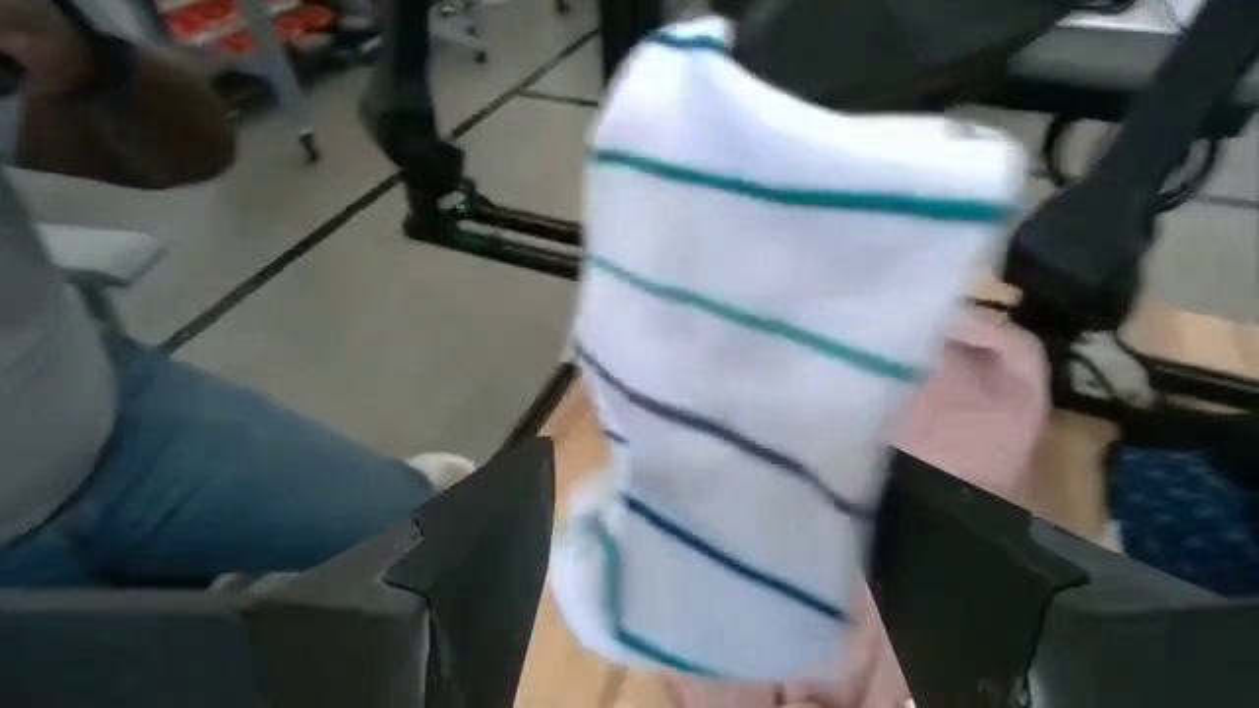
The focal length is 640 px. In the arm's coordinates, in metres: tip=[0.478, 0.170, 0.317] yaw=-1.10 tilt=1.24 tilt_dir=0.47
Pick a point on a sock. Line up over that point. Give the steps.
Sock: at (778, 345)
Spot straight below the gripper: (696, 465)
Offset right in the image ~ 0.011 m
Offset up in the image ~ -0.001 m
Image right, in the arm's axes = (cos(yaw), sin(yaw)) = (cos(-1.10), sin(-1.10)) = (0.454, -0.891)
Image up, in the arm's axes = (-sin(yaw), cos(yaw)) = (0.891, 0.454)
Move = offset right * image right + offset up * image up = 0.011 * (0.454, -0.891) + (-0.001) * (0.891, 0.454) = (0.004, -0.010) m
New position = tip + move = (0.478, 0.170) + (0.004, -0.010) = (0.482, 0.160) m
Distance to move = sqrt(0.004**2 + (-0.010)**2) = 0.011 m
Lined up to begin with (within 0.02 m)? 0.011 < 0.02, so yes
